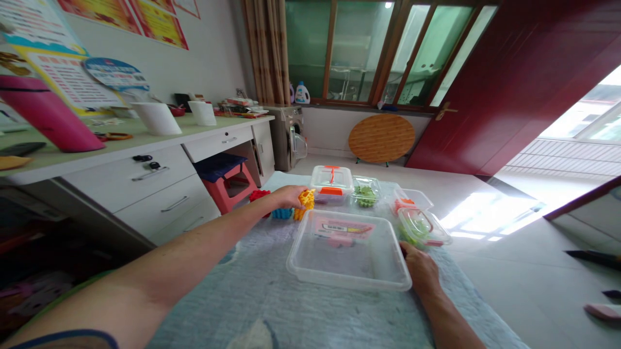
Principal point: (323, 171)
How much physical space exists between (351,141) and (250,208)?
194.3 cm

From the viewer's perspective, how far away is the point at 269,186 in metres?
0.623

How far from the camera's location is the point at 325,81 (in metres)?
1.768

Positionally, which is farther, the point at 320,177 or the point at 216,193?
the point at 216,193

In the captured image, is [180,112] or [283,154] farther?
[283,154]

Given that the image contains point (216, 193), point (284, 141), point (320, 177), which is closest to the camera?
point (320, 177)

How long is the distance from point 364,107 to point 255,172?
66.15 inches

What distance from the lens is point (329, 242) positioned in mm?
403

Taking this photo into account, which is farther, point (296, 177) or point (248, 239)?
point (296, 177)

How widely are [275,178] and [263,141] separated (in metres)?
0.696

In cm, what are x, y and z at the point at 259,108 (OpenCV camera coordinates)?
(-49.6, -65.0, 116.3)

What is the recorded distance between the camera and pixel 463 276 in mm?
346

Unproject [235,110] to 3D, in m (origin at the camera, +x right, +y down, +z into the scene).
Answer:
(-0.606, -0.569, 1.036)

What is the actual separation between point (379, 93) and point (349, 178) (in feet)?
6.172

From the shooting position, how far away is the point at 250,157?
1.141 m

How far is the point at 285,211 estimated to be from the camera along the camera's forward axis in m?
0.448

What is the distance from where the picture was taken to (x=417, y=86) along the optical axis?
6.308 ft

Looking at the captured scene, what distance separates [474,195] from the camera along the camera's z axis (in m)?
2.547

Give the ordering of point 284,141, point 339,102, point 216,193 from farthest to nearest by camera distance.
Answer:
point 339,102, point 284,141, point 216,193

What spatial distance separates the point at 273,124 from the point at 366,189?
1.234 m

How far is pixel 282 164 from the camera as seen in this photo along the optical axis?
175.3 centimetres

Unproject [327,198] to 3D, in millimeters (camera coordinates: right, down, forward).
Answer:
(14, 127, 546)

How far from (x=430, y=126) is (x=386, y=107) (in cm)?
60.8
